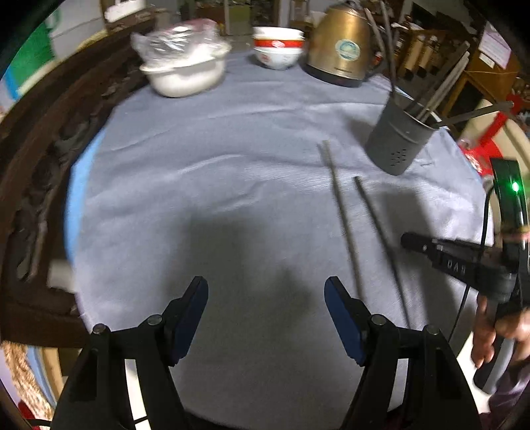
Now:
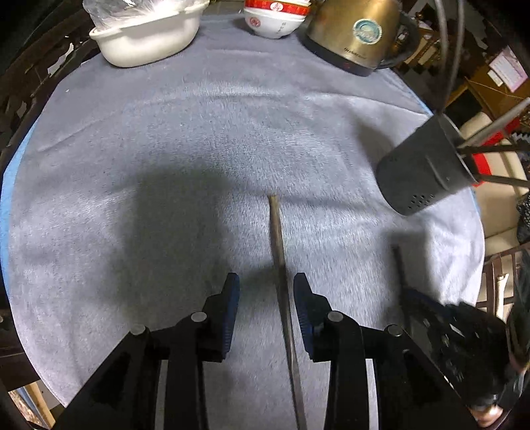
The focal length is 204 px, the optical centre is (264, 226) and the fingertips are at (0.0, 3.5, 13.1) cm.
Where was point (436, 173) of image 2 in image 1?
[398, 131]
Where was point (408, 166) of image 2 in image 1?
[384, 136]
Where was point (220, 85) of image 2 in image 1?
[249, 106]
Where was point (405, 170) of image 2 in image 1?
[382, 139]
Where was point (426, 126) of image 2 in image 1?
[386, 105]
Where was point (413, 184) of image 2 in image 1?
[388, 145]
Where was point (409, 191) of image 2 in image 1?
[387, 151]
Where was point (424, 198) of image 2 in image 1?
[400, 154]
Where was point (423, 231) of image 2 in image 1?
[414, 186]
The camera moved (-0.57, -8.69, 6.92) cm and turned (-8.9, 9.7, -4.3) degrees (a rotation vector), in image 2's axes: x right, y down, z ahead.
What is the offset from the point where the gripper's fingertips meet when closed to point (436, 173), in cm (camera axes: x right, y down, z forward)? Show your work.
Match in image 1: (398, 131)
Lens distortion: noticeable, but triangulation still works here
Corrected for the turn = (398, 131) rotated by (8.9, -9.7, 4.3) degrees = (369, 110)
Shift in x = 369 - 436 = -67 px
Pixels from centre = 369 - 264 = 105 px
Depth = (focal length * move right - pixels from centre * move ahead) / shift = (204 * (-0.57) - 105 * 6.92) / (-67) = (-116.28 - 726.6) / (-67) = -842.88 / (-67) = 12.6 cm
Right of the camera ≈ 15.0 cm
Down from the camera ≈ -4.7 cm
Offset = (right, down, depth) - fingertips = (15.0, -4.7, 12.6) - (0.0, 3.5, 13.1) = (15.0, -8.2, -0.5) cm
If I closed now, would that point be between the fingertips? no
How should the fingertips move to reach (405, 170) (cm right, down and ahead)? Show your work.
Match in image 1: (382, 139)
Lens distortion: too large to triangulate
Estimated depth ≈ 15.3 cm
Right of the camera ≈ 13.2 cm
Down from the camera ≈ -5.3 cm
Offset = (right, down, depth) - fingertips = (13.2, -5.3, 15.3) - (0.0, 3.5, 13.1) = (13.2, -8.8, 2.2) cm
If I closed now, would that point be between the fingertips? no
